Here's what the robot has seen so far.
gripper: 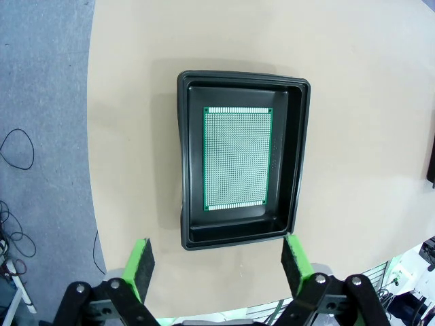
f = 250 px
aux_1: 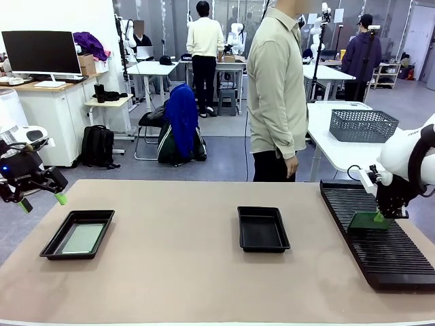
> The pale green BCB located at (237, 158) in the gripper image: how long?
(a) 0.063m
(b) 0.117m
b
